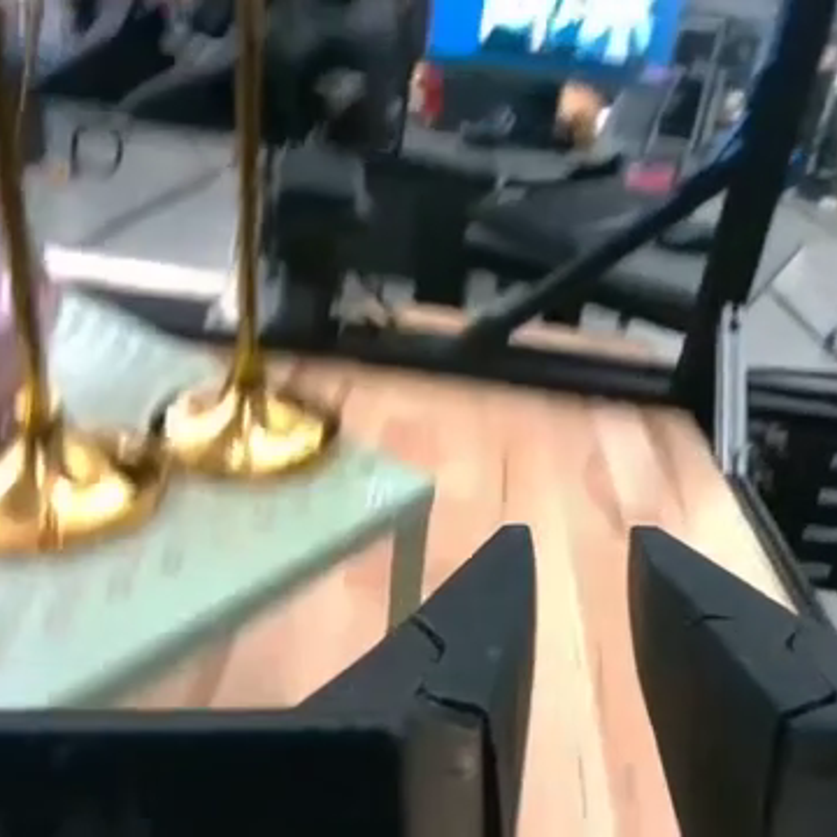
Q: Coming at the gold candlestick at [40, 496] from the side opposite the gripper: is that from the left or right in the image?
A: left
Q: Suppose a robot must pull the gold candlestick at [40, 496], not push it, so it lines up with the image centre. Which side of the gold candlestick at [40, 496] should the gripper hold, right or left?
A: right
